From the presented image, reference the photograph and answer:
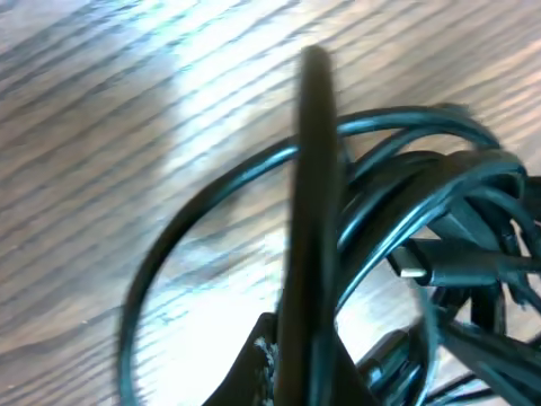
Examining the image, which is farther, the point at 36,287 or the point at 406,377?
the point at 36,287

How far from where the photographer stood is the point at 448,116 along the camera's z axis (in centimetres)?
17.7

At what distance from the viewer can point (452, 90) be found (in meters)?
0.18

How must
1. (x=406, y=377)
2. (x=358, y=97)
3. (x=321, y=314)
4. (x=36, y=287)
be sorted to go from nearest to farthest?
1. (x=321, y=314)
2. (x=406, y=377)
3. (x=36, y=287)
4. (x=358, y=97)

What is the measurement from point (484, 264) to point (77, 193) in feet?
0.46

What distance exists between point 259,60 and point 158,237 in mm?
82

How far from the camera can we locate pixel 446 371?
24.6 cm

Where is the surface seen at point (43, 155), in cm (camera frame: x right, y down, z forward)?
(-7.7, -1.6, 13.1)

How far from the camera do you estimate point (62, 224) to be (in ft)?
0.46

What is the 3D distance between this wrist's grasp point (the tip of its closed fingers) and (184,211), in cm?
7.6

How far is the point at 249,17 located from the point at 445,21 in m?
0.10

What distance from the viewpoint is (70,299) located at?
5.83 inches

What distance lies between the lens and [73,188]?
0.14m

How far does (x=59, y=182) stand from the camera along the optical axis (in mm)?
135

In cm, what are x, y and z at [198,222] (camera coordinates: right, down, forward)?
(-2.9, 0.8, 15.6)

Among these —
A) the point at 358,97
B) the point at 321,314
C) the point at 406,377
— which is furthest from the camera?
the point at 358,97

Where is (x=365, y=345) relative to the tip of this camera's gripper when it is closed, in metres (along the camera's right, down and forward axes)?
(0.049, 0.050, 0.117)

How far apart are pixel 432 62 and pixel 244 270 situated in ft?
0.44

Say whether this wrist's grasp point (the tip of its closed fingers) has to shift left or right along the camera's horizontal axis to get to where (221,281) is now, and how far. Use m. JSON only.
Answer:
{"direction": "left", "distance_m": 0.029}

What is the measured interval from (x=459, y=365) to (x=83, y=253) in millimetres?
250

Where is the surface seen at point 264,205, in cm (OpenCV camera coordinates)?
(-0.2, 0.1, 16.4)

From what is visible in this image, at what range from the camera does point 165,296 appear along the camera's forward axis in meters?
0.16

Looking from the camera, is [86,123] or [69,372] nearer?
[86,123]

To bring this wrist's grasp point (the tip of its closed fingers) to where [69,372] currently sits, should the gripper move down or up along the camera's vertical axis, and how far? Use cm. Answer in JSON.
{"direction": "down", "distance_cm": 3.6}

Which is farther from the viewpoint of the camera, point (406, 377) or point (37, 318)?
point (37, 318)

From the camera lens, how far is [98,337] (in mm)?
156

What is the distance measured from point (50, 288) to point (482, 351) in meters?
0.15
